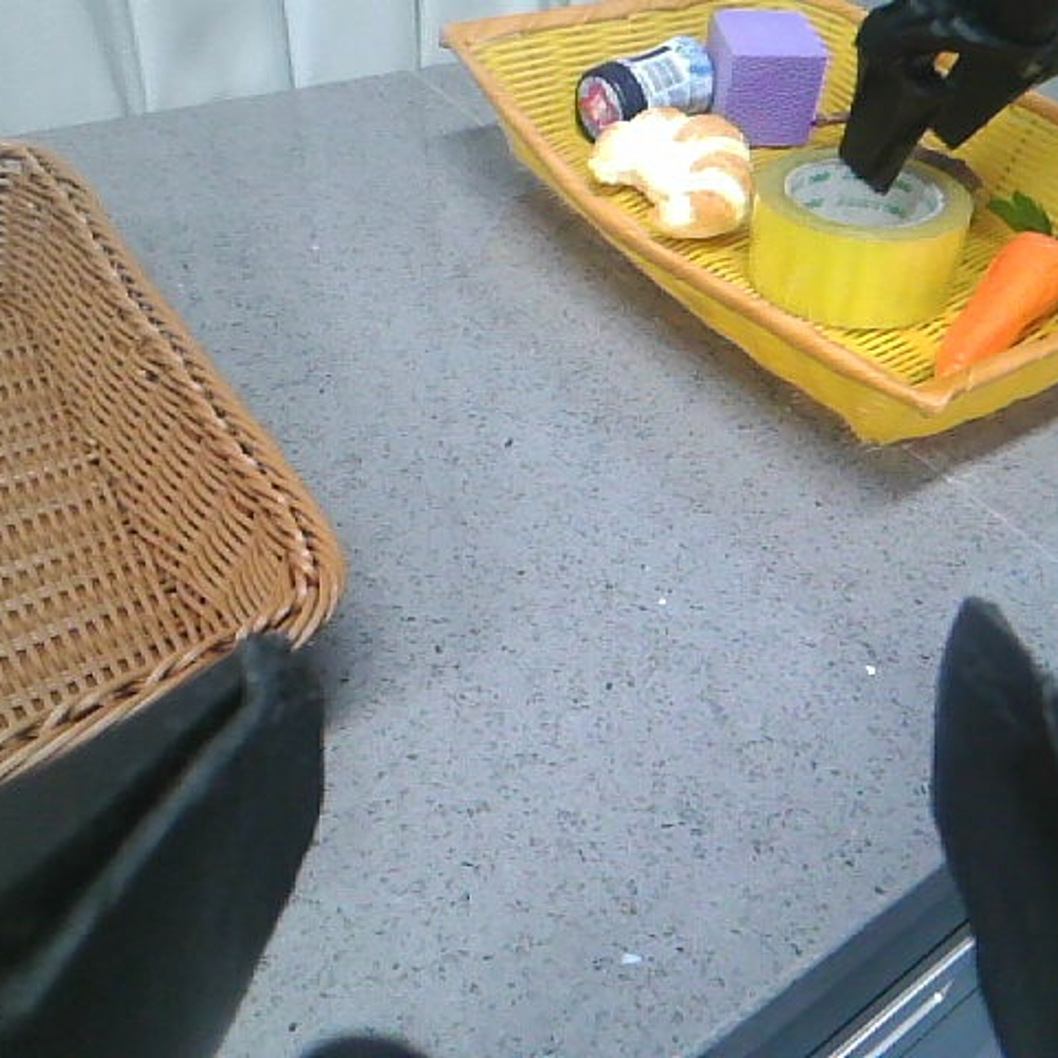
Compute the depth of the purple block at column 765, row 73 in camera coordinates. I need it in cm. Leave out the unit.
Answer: 65.2
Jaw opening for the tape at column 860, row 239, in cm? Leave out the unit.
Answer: 10.3
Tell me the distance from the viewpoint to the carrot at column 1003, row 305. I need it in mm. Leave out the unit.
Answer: 516
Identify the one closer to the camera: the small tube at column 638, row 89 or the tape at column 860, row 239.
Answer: tape
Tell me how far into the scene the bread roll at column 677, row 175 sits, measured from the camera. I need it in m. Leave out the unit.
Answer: 0.580
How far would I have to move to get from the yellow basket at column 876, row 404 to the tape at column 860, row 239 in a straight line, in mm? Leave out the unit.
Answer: 106
